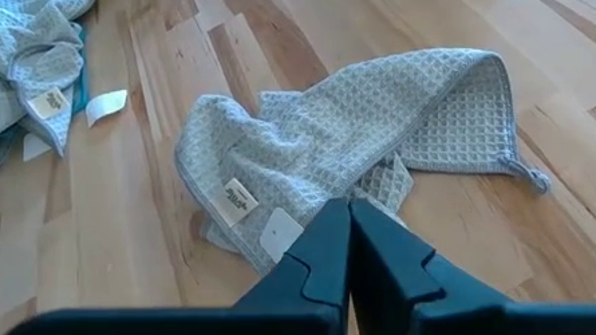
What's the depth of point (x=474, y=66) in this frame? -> Its depth is about 0.291 meters.
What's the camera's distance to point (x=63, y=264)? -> About 0.385 meters.
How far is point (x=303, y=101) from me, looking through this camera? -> Around 0.319 meters.
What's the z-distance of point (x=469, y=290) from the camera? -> 0.062 meters from the camera.
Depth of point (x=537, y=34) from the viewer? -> 0.326 meters or so.
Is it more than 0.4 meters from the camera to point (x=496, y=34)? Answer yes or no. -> no
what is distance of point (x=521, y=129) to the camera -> Estimated at 0.296 meters.
